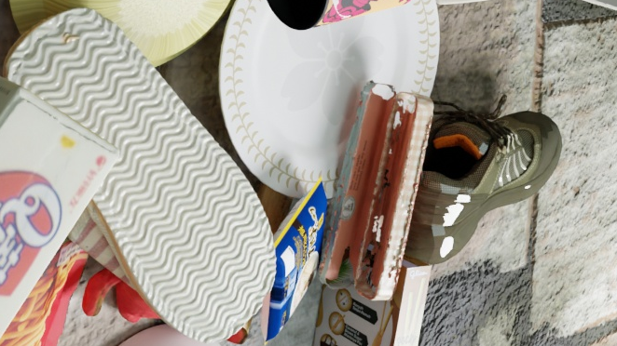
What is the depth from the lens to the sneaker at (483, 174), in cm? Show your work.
Opposite edges: (454, 104), (420, 264)
True span across the view ≈ 16.0 cm
Apparent span = √((454 − 420)² + (264 − 104)²) = 164 px
Focal length ≈ 860 px
Depth = focal length × true span / apparent span = 860 × 16.0 / 164 = 83.9 cm
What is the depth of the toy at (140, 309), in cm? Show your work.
Opposite edges: (85, 289), (249, 321)
True span across the view ≈ 12.7 cm
Apparent span = √((249 − 85)² + (321 − 289)²) = 167 px
Depth = focal length × true span / apparent span = 860 × 12.7 / 167 = 65.4 cm
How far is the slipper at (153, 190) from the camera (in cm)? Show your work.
Opposite edges: (18, 38), (255, 315)
True span across the view ≈ 24.8 cm
Apparent span = √((255 − 18)² + (315 − 38)²) = 365 px
Depth = focal length × true span / apparent span = 860 × 24.8 / 365 = 58.4 cm
